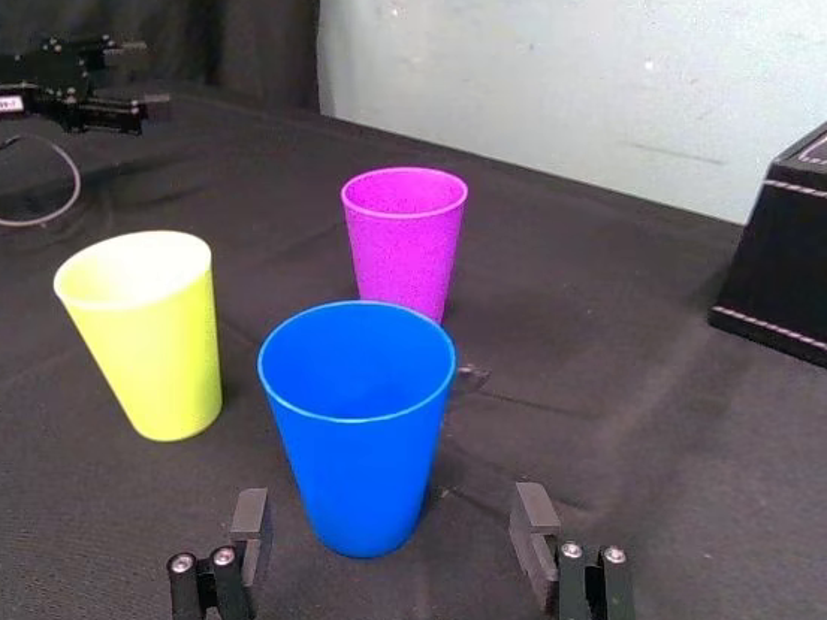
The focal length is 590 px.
**width check, the yellow-green cup at [103, 286] vs 3 centimetres: is it wider
A: Yes
B: No**
A: Yes

**How long is the yellow-green cup at [103, 286] in reality?
A: 18 centimetres
B: 9 centimetres
C: 5 centimetres**
B: 9 centimetres

**Quick one: depth of the purple cup at [406, 256]?
A: 3 centimetres
B: 14 centimetres
C: 6 centimetres
D: 29 centimetres**
D: 29 centimetres

**Quick one: depth of the yellow-green cup at [103, 286]?
A: 56 centimetres
B: 26 centimetres
C: 12 centimetres**
B: 26 centimetres

**Looking at this photo, what's the depth of the blue cup at [356, 375]?
A: 23 centimetres
B: 35 centimetres
C: 15 centimetres**
A: 23 centimetres

